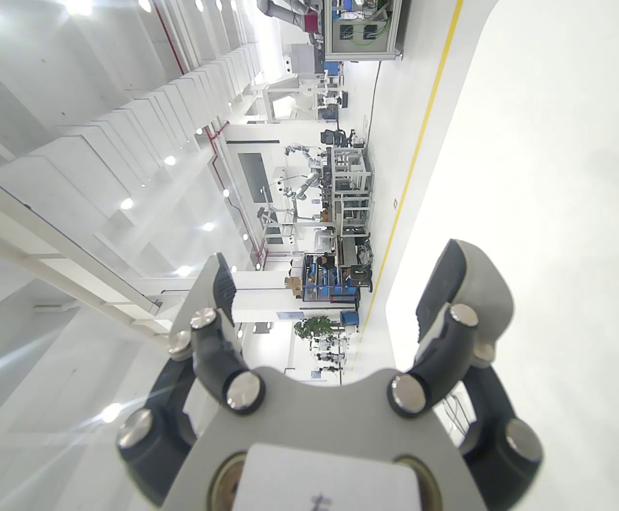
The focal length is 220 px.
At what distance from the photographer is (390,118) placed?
10.028ft

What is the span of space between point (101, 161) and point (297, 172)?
321.4 cm

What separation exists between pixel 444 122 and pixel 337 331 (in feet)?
19.639

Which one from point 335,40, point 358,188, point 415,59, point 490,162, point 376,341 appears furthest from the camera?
point 358,188

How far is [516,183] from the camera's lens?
295 mm

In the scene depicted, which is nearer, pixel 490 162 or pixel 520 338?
pixel 520 338

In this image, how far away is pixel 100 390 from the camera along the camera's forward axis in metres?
3.712

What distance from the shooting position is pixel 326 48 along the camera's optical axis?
255.8 cm

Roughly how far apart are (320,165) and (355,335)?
4.844m

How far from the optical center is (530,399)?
0.904ft

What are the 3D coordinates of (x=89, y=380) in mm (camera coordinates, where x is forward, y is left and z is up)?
(3566, 3969, -2345)

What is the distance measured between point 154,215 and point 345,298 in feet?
15.388

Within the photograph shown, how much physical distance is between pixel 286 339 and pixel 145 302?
465.5cm

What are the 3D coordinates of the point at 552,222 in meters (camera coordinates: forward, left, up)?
(0.247, -0.257, 0.019)

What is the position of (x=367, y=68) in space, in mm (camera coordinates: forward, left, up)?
(4191, -762, 3324)

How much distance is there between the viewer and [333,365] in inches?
274.36

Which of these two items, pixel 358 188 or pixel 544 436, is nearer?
pixel 544 436

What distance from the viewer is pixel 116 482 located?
3465 mm

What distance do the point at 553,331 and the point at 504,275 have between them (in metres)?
0.087

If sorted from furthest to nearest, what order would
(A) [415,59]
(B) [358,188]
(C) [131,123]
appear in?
1. (B) [358,188]
2. (C) [131,123]
3. (A) [415,59]

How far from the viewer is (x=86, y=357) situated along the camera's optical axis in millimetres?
3532

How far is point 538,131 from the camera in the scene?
263 millimetres

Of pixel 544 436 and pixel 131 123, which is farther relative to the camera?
pixel 131 123
